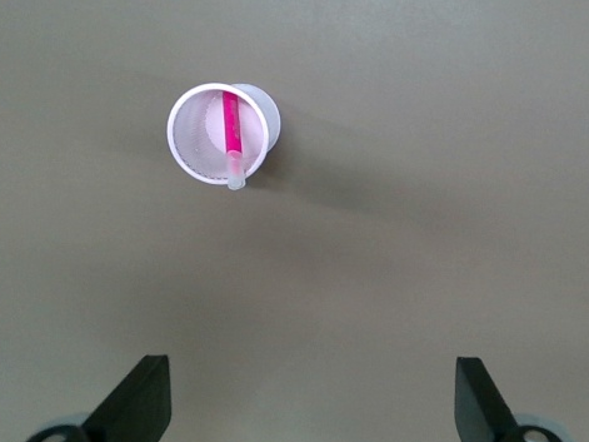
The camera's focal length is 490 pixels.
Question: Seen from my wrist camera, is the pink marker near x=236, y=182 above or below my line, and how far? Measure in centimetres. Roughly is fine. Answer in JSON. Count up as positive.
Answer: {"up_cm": 4}

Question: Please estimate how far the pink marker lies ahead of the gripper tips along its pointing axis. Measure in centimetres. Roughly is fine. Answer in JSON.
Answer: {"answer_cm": 27}

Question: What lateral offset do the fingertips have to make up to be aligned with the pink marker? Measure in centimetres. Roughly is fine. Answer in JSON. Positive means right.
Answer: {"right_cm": -9}

